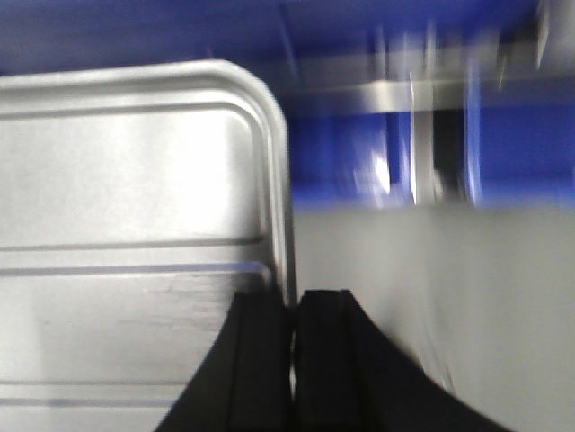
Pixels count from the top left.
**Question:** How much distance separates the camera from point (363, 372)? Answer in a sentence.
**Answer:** The camera depth at point (363, 372) is 7.8 centimeters.

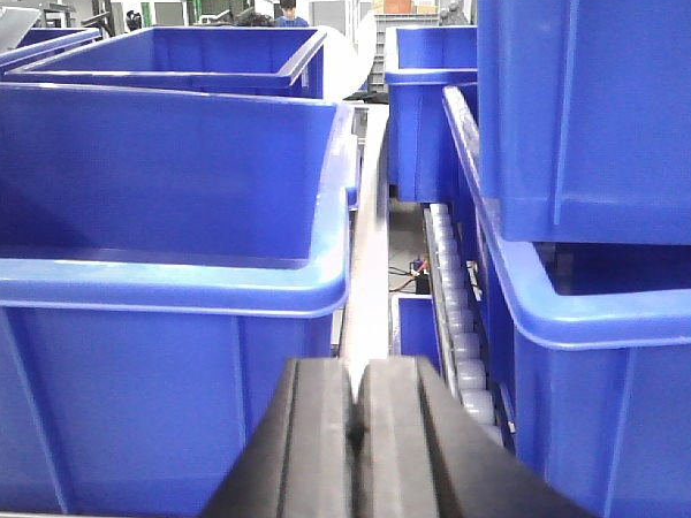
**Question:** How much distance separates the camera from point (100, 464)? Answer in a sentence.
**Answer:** The camera depth at point (100, 464) is 30.3 centimeters.

